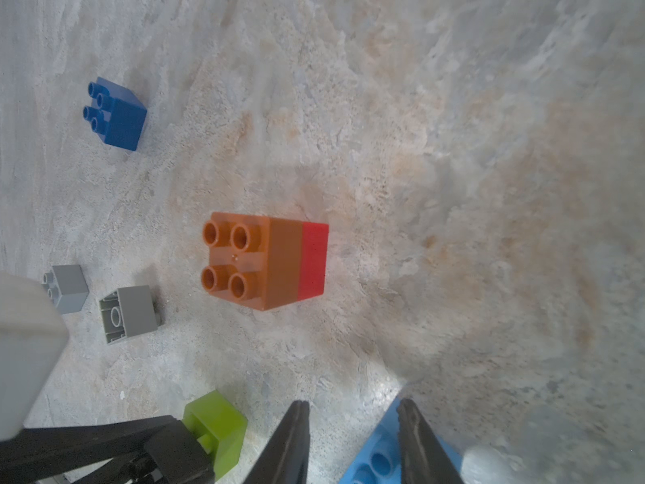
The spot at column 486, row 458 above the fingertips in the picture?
No.

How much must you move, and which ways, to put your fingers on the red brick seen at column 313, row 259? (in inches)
It's 0.7 in left, 1.3 in up and 1.7 in forward.

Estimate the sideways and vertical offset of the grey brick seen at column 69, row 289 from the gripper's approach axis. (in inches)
Aligning the claw with the grey brick seen at column 69, row 289 in the end effector's frame takes 10.5 in left and 2.1 in down.

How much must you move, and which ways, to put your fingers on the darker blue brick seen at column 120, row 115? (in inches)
It's 6.5 in left, 3.3 in up and 5.9 in forward.

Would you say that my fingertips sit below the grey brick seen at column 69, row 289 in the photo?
Yes.

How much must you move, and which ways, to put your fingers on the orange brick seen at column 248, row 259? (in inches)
It's 1.5 in left, 1.6 in up and 1.0 in forward.

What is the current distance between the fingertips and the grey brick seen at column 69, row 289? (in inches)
12.2 in, roughly.

